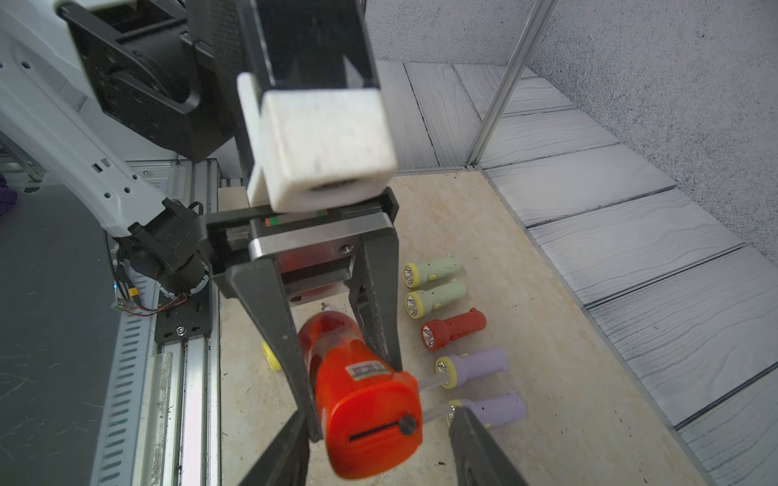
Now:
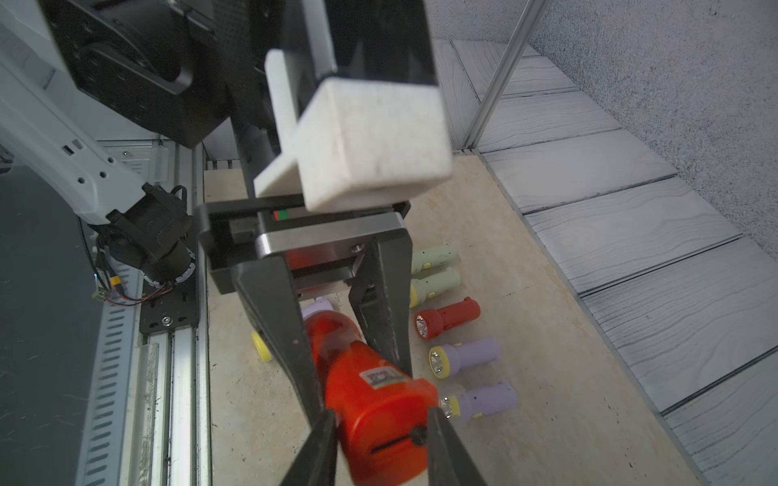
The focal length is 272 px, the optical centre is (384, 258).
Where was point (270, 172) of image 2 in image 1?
moved
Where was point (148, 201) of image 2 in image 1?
[167, 215]
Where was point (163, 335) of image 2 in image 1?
[177, 345]
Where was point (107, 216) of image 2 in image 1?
[129, 229]
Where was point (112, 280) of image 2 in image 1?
[130, 291]
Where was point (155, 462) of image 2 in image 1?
[166, 470]
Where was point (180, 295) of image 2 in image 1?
[194, 306]
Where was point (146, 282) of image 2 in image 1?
[162, 293]
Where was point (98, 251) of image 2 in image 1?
[118, 264]
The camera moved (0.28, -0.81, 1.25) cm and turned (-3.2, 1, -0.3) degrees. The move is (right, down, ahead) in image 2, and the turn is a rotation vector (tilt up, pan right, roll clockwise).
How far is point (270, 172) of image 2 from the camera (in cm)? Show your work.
Same point in image 1: it moved, so can't triangulate
Estimated depth ≈ 9.5 cm
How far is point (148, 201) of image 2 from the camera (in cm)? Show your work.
Same point in image 1: (167, 215)
Lens distortion: small
Without the rotation = (167, 215) rotated by (3.2, -1, 0.3) degrees = (157, 197)
Parallax in x = 157 - 148 = 9 px, too small to triangulate
Estimated depth ≈ 32.6 cm
